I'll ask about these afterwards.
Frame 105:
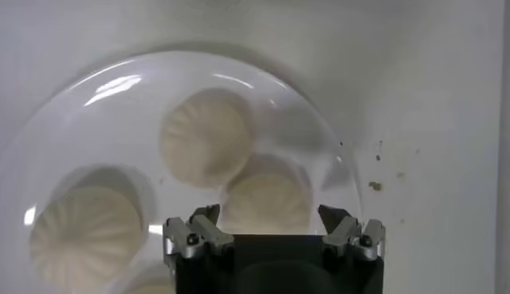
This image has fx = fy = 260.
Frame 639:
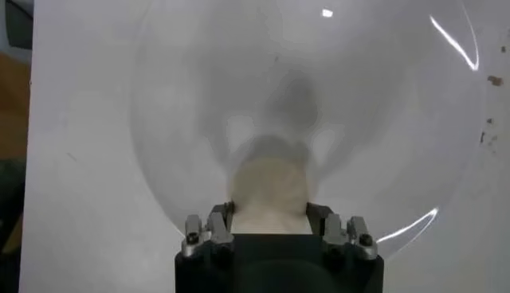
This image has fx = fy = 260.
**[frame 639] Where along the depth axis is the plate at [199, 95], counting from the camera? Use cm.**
24.5

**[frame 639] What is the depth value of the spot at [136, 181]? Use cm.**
25.7

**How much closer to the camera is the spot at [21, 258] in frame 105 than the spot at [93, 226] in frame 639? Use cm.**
4.7

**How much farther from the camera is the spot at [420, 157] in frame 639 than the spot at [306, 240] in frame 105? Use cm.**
9.5

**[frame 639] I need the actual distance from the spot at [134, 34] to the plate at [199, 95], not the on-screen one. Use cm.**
8.5

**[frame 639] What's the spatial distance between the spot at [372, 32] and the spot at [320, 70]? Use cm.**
5.8

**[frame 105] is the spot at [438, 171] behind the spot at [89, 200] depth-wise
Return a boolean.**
True

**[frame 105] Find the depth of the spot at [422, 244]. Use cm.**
27.3

